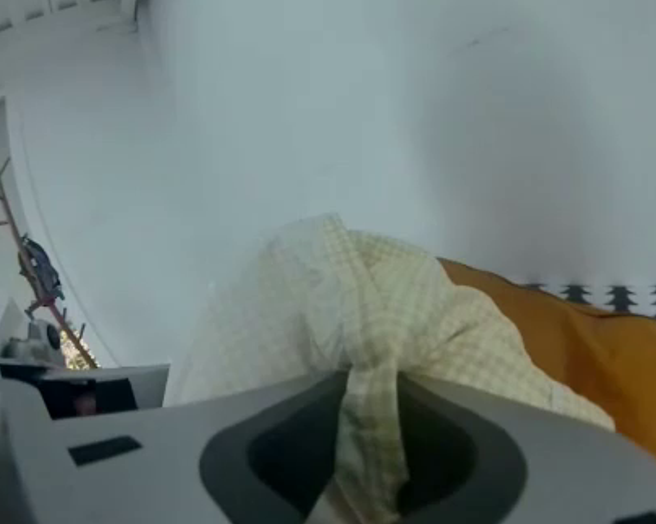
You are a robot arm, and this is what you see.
| the surface at [174, 296] minus the surface at [371, 219] depth | 35.7 inches |
| straight-line distance the surface at [371, 31] to the surface at [265, 109] | 15.1 inches |
| real distance the surface at [174, 296] to the surface at [335, 98] | 58.4 inches |
| depth reading for the surface at [335, 98] | 17.3 inches |
| lens-to-surface at [265, 109] distance | 24.1 inches |
| the surface at [371, 31] z distance from camera | 12.4 inches |
| the surface at [174, 315] observed depth | 56.2 inches |
